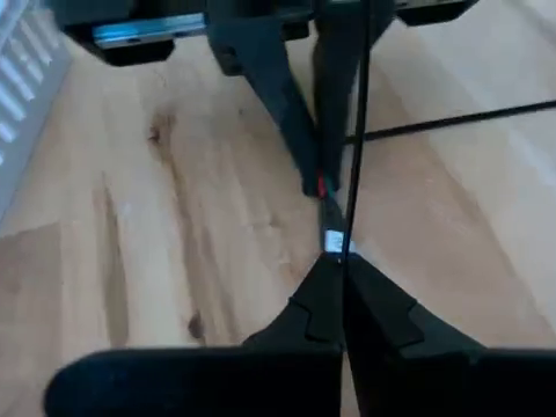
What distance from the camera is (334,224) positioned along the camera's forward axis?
0.545 ft

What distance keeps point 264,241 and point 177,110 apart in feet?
0.312

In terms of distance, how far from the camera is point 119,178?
0.623 feet

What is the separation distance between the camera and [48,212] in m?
0.184

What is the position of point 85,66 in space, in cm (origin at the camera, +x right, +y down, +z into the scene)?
(-11.5, -8.6, 23.7)

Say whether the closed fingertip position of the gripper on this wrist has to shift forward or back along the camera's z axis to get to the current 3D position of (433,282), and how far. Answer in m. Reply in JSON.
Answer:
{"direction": "forward", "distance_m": 0.040}

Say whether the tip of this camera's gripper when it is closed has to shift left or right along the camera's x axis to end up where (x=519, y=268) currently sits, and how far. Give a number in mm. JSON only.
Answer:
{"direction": "right", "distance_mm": 80}

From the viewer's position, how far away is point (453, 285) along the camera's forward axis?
5.77 inches

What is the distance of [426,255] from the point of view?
0.506 feet

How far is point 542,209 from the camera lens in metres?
0.159

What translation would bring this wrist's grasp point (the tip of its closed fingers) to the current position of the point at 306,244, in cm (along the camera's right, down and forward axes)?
(-0.8, -0.3, 5.5)

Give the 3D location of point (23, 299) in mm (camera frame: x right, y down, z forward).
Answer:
(-103, 37, 163)

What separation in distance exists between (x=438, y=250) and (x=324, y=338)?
11.3cm

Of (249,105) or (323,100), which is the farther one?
(249,105)

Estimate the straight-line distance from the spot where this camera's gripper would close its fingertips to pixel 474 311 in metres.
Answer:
0.069

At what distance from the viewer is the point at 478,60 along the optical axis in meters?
0.211

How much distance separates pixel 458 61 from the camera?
212 mm

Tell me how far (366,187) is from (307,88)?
0.258 feet

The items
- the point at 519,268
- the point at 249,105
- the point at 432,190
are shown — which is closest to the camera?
the point at 519,268

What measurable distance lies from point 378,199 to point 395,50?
4.27 inches

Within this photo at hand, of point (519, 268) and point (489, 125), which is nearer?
point (519, 268)

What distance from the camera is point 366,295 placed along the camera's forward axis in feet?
0.255

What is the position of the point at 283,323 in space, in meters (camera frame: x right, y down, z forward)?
(0.001, 0.020, 0.065)

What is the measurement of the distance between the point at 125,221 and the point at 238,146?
0.064 m

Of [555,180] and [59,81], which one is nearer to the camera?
[555,180]

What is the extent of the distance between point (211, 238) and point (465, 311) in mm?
109

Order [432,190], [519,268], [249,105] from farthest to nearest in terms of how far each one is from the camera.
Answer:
1. [249,105]
2. [432,190]
3. [519,268]
